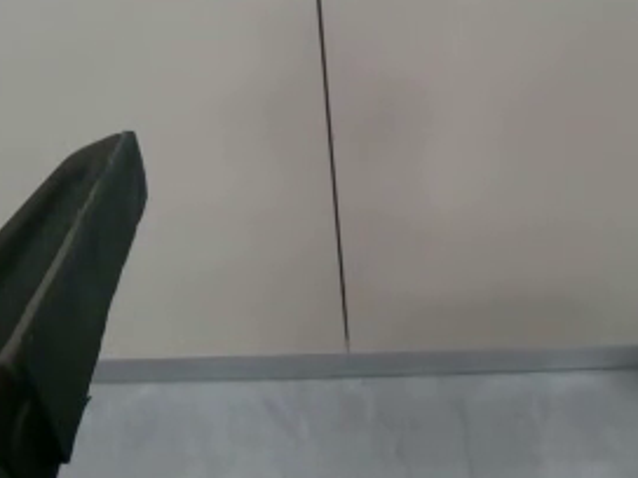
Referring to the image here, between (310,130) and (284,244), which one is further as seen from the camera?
(284,244)

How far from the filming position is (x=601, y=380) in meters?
0.869

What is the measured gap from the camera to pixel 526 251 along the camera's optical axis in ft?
2.256

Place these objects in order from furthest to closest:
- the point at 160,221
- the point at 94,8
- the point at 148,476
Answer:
1. the point at 148,476
2. the point at 160,221
3. the point at 94,8

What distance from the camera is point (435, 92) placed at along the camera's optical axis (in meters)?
0.571

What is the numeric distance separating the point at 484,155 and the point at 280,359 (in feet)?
1.249

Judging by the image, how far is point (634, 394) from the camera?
85.5cm

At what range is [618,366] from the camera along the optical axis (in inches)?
34.35

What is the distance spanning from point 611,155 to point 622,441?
1.207 feet

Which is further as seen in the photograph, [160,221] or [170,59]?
[160,221]

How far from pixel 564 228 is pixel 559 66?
0.168m

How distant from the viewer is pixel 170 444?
87.1 cm

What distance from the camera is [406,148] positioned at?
0.610m

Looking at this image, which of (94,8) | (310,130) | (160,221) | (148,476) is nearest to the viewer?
(94,8)

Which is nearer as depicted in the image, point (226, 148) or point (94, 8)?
point (94, 8)

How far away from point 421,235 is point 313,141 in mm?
139

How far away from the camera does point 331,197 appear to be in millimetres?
649

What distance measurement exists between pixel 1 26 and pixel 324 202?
27.7cm

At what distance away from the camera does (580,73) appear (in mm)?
555

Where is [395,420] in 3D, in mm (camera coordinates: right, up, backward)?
(85, -200, -865)

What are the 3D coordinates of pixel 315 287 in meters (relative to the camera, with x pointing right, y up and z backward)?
(-0.003, -0.043, -0.729)

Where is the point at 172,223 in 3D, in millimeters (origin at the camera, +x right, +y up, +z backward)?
(-125, 14, -675)

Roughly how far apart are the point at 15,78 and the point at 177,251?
20.4cm
